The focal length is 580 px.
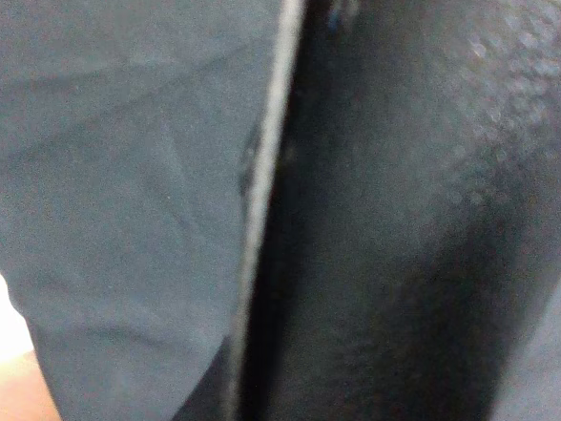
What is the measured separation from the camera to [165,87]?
271 mm

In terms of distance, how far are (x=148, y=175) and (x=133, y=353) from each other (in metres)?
0.100

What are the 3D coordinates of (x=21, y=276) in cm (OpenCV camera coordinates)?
(-13.4, 3.4, 30.4)

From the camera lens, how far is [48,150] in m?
0.283

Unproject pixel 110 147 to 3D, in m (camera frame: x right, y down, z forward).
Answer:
(-0.082, -0.030, 0.281)

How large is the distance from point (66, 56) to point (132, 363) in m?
0.161

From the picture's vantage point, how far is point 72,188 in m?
0.288

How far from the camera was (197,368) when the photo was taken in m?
0.316

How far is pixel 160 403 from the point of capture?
1.067 feet

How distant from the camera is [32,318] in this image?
312mm

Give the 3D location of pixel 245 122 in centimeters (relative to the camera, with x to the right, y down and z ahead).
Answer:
(-1.6, -4.2, 27.5)

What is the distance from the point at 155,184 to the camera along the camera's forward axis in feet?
0.937

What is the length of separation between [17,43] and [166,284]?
134 mm

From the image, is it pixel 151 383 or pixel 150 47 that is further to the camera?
pixel 151 383

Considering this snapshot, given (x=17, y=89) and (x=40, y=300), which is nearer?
(x=17, y=89)

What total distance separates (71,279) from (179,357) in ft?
0.231

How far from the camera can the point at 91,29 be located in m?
0.264

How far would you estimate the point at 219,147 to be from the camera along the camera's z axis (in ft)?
0.915

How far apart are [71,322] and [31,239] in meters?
0.049
